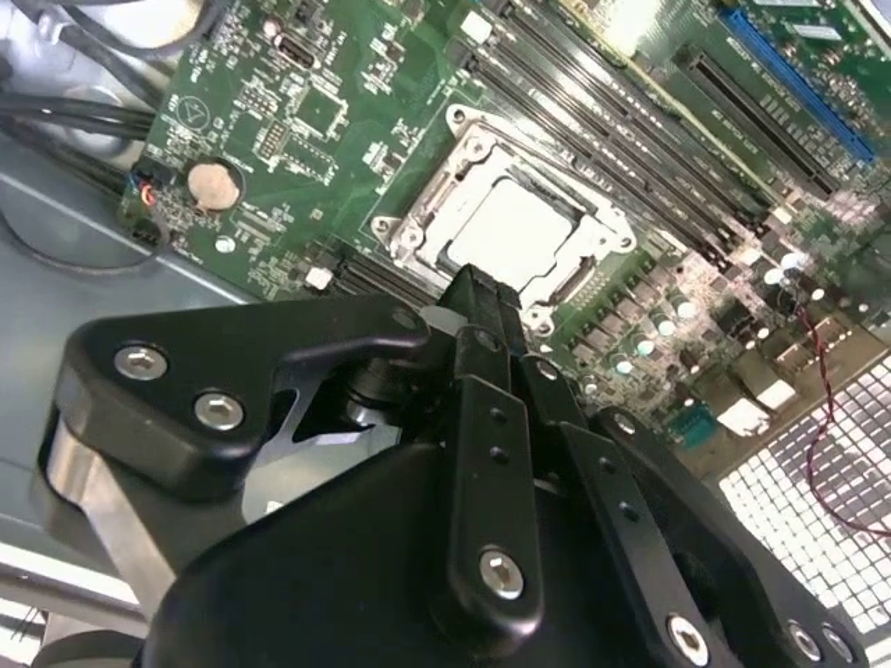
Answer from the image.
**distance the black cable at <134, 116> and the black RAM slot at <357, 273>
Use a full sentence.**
distance from the black cable at <134, 116> to the black RAM slot at <357, 273> is roughly 11.2 centimetres

